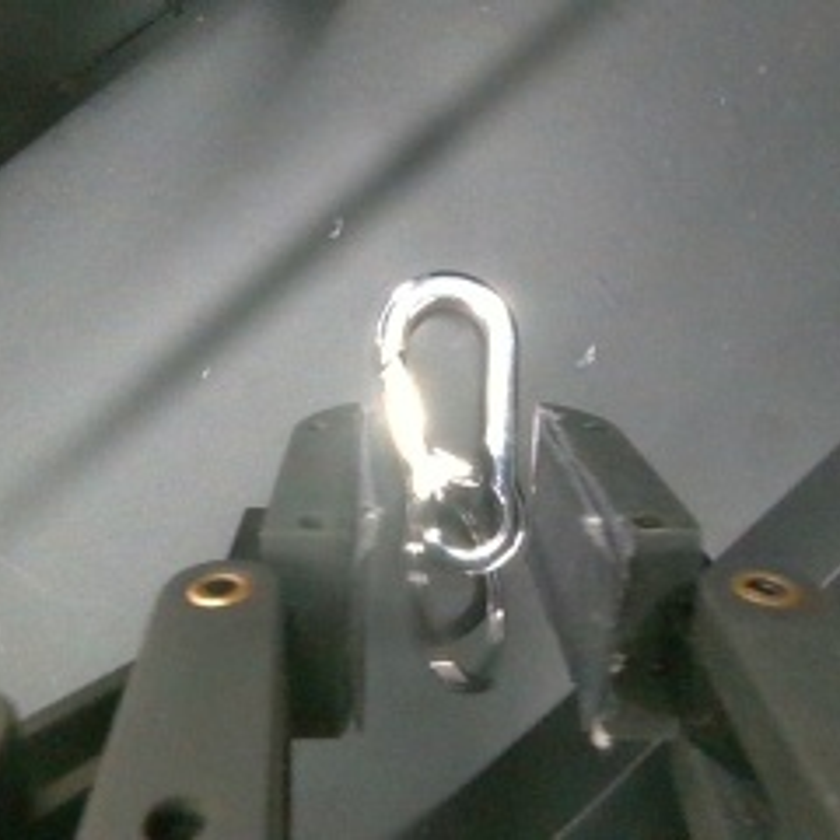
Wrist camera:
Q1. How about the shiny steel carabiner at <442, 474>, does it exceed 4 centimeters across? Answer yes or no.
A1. no

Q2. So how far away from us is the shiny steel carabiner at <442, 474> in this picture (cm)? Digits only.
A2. 10.9

